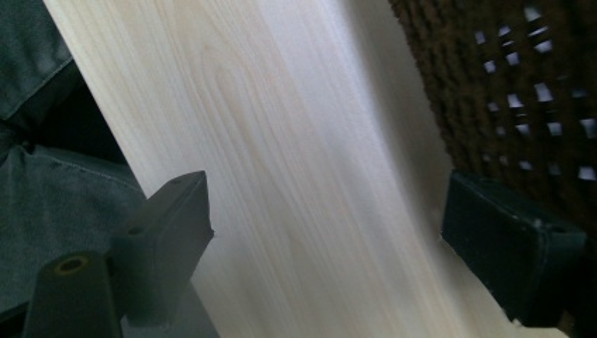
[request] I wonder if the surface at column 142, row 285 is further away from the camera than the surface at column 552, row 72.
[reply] No.
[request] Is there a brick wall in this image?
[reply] No.
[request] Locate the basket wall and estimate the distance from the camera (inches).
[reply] column 507, row 92, 4.2in
